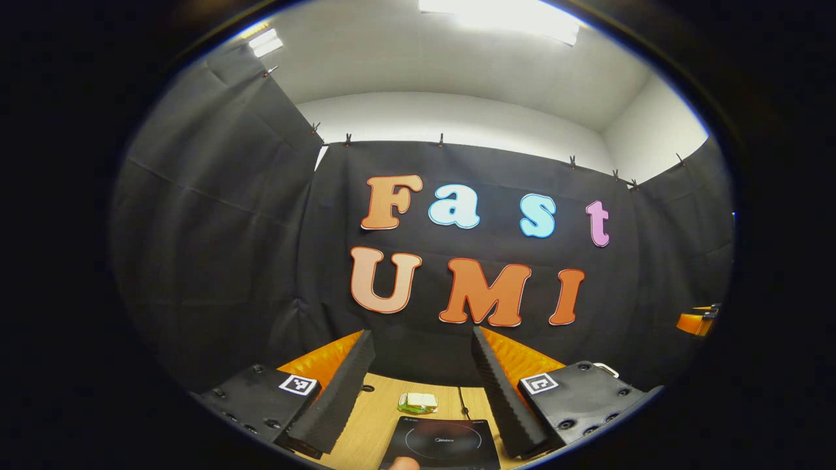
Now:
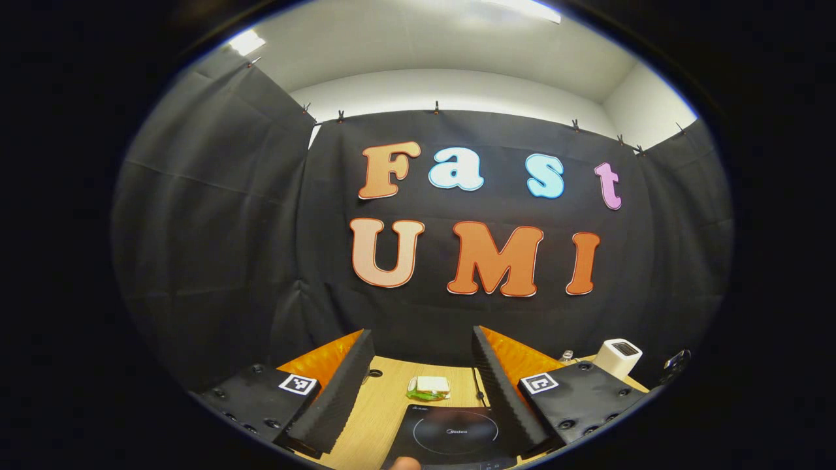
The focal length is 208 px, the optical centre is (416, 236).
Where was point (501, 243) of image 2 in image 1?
[491, 279]
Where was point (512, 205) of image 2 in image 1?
[504, 244]
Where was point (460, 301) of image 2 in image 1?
[450, 329]
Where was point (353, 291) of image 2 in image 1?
[350, 313]
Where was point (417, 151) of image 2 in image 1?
[419, 186]
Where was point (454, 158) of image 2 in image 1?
[454, 195]
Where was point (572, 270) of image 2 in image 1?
[556, 303]
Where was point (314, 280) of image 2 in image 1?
[312, 300]
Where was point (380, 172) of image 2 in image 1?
[383, 203]
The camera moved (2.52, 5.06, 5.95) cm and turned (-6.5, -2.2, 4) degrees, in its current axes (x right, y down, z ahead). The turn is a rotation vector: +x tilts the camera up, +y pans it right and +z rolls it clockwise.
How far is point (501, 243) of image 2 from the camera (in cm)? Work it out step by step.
Match in image 1: (491, 279)
Lens distortion: small
Corrected for the turn = (491, 279) rotated by (6.5, 2.2, -4) degrees = (501, 250)
Shift in y = 250 − 243 = 7 px, too small to triangulate
Estimated depth ≈ 73.9 cm
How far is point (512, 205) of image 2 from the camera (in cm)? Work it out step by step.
Match in image 1: (504, 244)
Lens distortion: small
Corrected for the turn = (504, 244) rotated by (6.5, 2.2, -4) degrees = (513, 214)
Shift in y = 214 − 205 = 9 px, too small to triangulate
Estimated depth ≈ 74.4 cm
